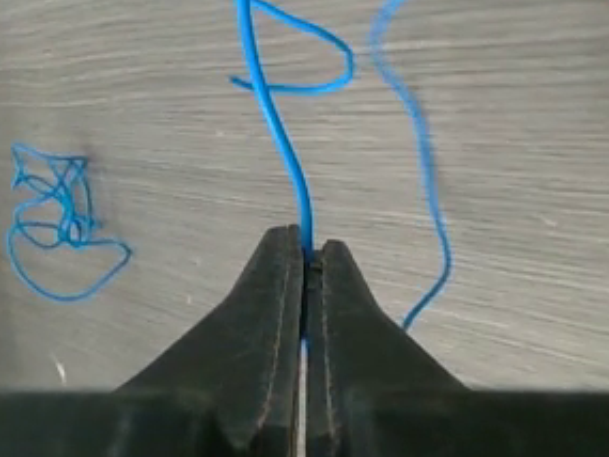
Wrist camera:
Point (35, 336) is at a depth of 52 centimeters.
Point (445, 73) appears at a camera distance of 24 centimeters.
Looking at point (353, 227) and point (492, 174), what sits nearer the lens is point (492, 174).
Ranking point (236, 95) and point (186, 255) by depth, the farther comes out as point (186, 255).
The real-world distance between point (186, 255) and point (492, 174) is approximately 17 centimeters.
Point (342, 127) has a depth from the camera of 27 centimeters.
